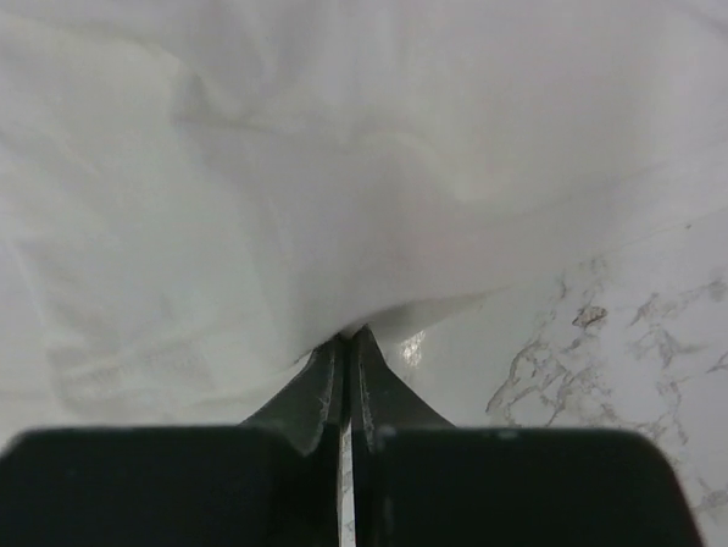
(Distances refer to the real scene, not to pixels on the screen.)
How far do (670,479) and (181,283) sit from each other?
0.544 feet

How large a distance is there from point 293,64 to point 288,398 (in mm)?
120

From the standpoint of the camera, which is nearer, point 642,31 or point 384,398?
point 384,398

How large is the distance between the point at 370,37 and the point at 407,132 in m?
0.04

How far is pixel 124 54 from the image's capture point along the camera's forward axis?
0.16 meters

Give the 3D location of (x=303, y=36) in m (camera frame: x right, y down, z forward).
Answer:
(-0.021, -0.081, 0.162)

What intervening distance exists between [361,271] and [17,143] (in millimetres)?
128

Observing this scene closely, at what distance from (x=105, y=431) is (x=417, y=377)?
0.15 metres

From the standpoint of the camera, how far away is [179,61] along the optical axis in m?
0.16

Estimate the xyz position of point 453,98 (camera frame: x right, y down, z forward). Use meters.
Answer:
(0.031, -0.062, 0.168)

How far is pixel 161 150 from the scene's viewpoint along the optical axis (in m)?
0.17

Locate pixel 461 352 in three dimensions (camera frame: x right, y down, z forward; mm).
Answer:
(36, 29, 179)

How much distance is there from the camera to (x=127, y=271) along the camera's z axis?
0.561 feet

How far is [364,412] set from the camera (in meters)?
0.09

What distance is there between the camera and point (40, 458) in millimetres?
32

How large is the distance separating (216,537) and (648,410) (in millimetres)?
201

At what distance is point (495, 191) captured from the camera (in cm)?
17.2

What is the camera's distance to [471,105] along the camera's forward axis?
6.62 inches

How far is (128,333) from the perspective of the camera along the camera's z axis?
0.568 ft

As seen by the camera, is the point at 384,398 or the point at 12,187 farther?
the point at 12,187
